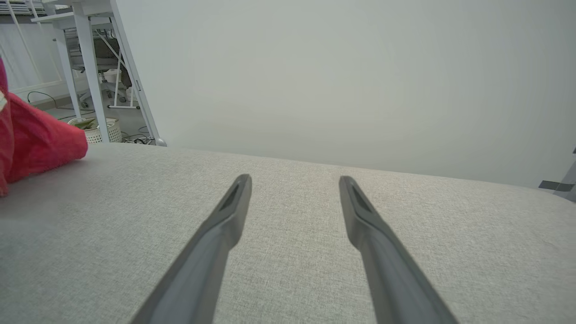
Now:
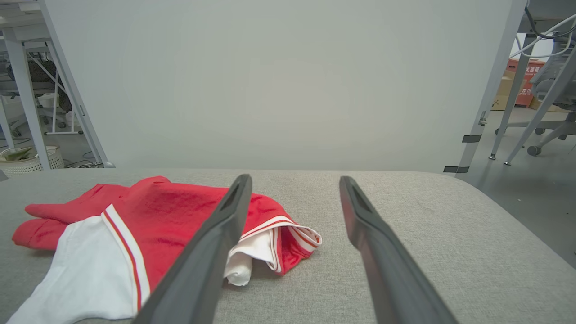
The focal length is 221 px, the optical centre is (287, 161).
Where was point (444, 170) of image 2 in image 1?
[540, 185]
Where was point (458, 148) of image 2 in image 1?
[562, 161]
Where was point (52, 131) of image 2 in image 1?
[114, 105]
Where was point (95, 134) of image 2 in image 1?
[149, 111]
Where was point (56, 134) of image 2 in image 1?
[116, 107]
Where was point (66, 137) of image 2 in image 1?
[125, 111]
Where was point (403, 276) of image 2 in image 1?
on the gripper
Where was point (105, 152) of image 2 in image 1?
[157, 129]
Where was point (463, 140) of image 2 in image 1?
[574, 151]
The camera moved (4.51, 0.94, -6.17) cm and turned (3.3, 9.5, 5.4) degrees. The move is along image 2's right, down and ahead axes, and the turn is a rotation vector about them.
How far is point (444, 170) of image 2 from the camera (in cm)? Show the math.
Same point in image 1: (540, 185)
Lens distortion: too large to triangulate
Estimated depth ≈ 62.4 cm
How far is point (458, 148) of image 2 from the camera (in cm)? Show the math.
Same point in image 1: (562, 161)
Lens distortion: too large to triangulate
Estimated depth ≈ 59.1 cm
